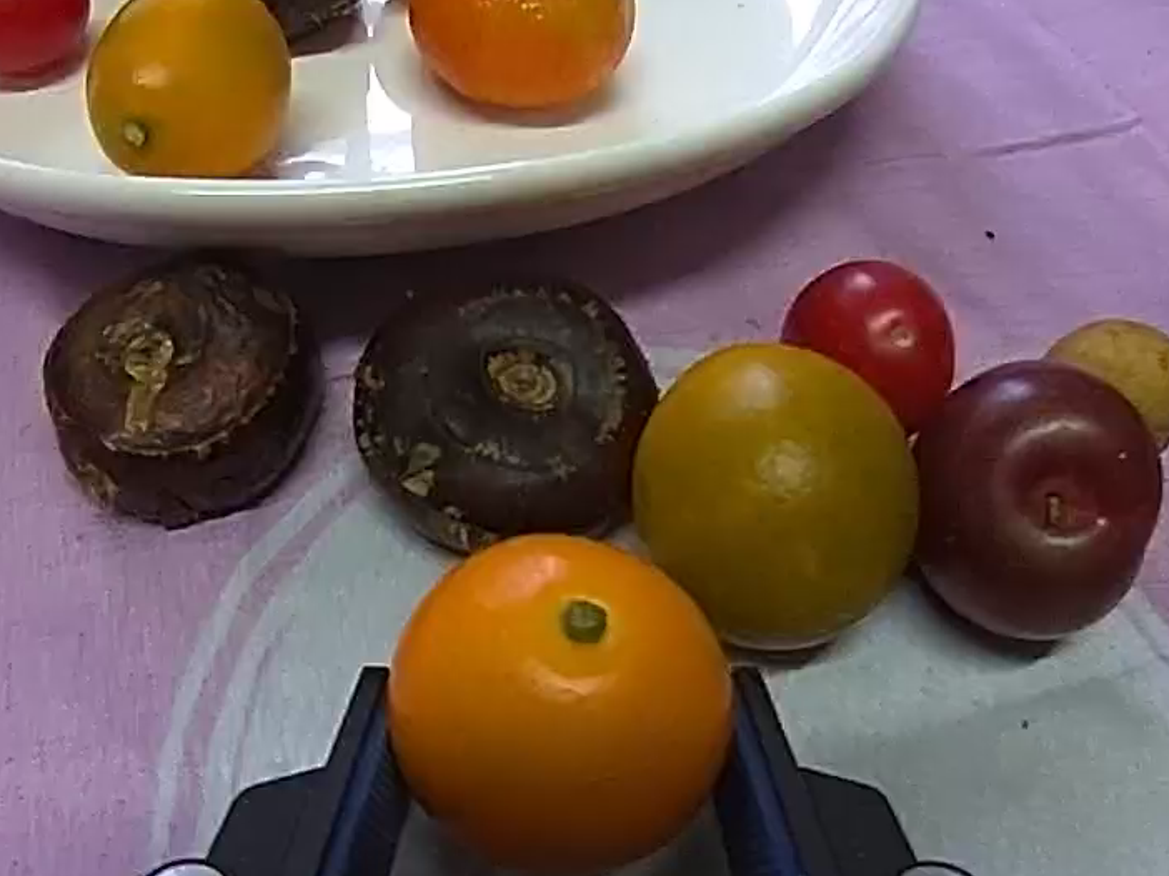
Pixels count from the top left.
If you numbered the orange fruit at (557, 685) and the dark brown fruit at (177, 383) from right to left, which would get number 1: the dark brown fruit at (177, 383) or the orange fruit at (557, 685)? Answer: the orange fruit
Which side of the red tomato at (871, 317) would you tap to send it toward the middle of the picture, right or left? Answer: right
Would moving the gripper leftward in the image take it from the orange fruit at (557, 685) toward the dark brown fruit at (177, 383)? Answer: yes
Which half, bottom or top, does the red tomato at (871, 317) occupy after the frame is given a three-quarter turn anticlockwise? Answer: bottom
